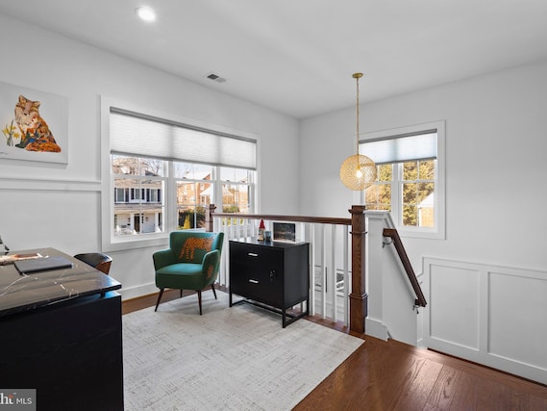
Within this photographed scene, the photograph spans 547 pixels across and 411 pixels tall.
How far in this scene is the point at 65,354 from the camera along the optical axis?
1071 mm

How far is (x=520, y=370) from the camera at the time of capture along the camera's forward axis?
351cm

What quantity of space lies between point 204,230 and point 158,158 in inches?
45.9

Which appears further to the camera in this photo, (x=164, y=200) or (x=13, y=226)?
(x=164, y=200)

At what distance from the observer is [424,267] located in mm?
4287

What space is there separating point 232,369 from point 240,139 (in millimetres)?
3568

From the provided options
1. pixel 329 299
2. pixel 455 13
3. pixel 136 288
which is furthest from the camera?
pixel 329 299

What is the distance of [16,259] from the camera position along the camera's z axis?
1.62m

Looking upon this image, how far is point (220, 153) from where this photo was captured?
4.54 metres

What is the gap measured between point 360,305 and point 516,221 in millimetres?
2643

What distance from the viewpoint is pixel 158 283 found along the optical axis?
303 centimetres

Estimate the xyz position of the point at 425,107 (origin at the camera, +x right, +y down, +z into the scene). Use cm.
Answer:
(226, -146, 439)

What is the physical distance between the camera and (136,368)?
2.05 metres

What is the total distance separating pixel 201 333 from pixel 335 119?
428cm

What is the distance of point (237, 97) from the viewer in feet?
15.5

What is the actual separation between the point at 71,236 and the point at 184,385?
207cm

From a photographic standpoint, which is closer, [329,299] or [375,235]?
[375,235]

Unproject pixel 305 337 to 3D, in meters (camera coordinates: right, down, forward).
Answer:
(0.27, 1.10, 2.49)

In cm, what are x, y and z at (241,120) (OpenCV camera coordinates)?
(-51, -137, 482)

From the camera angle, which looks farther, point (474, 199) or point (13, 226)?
point (474, 199)

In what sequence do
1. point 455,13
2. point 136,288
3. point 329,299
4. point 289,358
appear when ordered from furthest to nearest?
point 329,299 → point 136,288 → point 455,13 → point 289,358

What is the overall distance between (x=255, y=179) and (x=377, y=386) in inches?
150

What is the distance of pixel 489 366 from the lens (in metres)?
3.72
